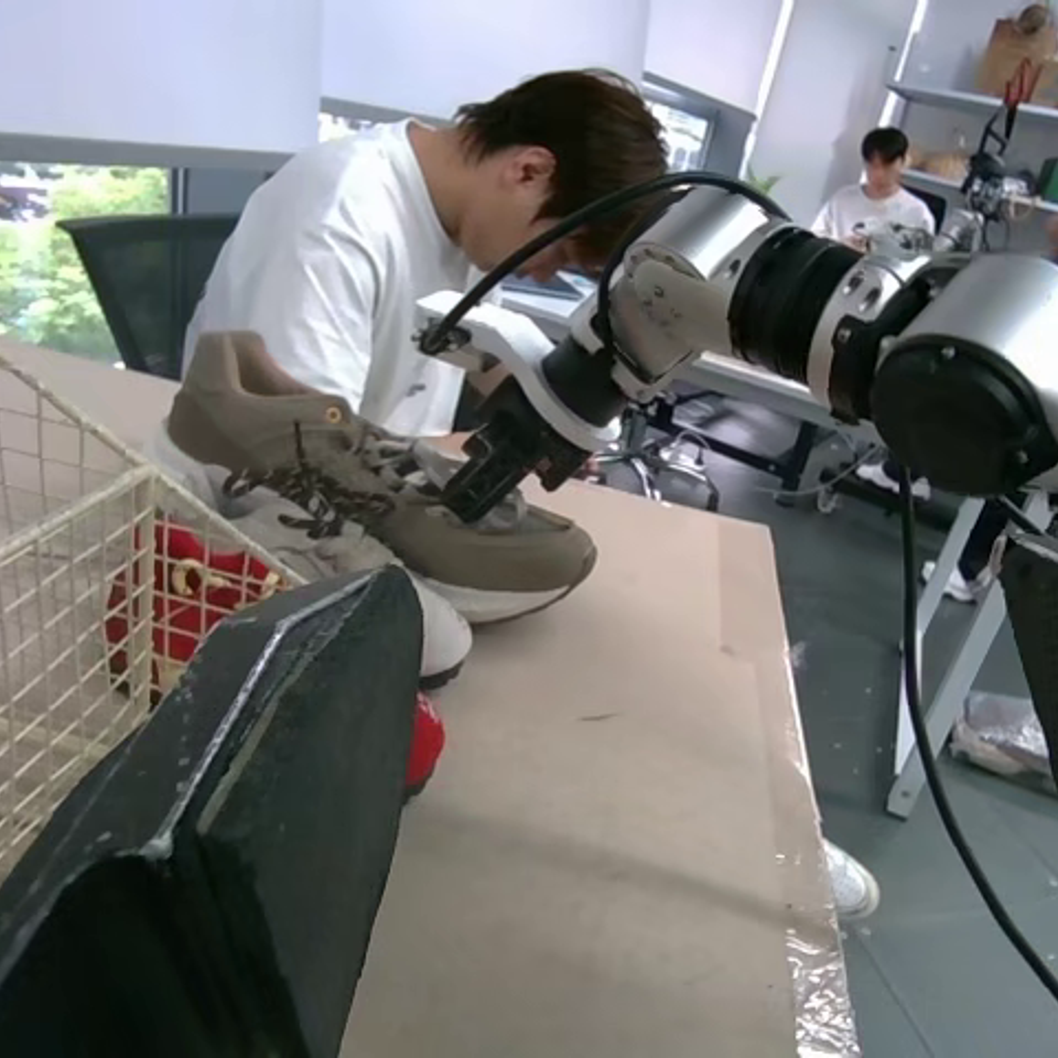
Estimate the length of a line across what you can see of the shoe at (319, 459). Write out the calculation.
Actual span ≈ 22.4 cm
Opposite edges: (184, 380), (556, 600)
Span in the image = √((556 − 184)² + (600 − 380)²) = 432 px
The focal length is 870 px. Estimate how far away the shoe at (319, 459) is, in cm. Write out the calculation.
Distance = focal length × actual span ÷ span in the image = 870 × 22.4 ÷ 432 = 45.1 cm
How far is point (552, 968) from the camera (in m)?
0.287
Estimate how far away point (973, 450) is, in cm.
29.6
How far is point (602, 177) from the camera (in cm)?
86.9
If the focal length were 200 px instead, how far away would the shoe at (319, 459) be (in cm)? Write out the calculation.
Distance = focal length × actual span ÷ span in the image = 200 × 22.4 ÷ 432 = 10.4 cm
